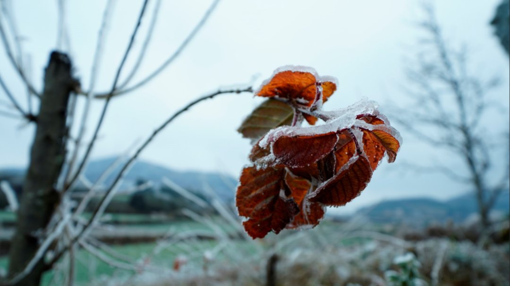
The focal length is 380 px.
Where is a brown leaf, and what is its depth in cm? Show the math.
Pixel: (264, 201)
Opposite edges: (255, 167), (269, 230)
Span in pixels = √((269 - 255)² + (230 - 167)²) = 65 px
Physical span ≈ 4.1 cm
Distance from the camera = focal length · physical span / span in pixels = 380 · 4.1 / 65 = 24.0 cm
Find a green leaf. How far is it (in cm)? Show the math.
Pixel: (266, 119)
Opposite edges: (240, 133), (289, 106)
Span in pixels = √((289 - 240)² + (133 - 106)²) = 56 px
Physical span ≈ 3.9 cm
Distance from the camera = focal length · physical span / span in pixels = 380 · 3.9 / 56 = 26.5 cm
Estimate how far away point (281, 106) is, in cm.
26.1
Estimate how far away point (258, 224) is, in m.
0.243
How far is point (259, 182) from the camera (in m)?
0.239
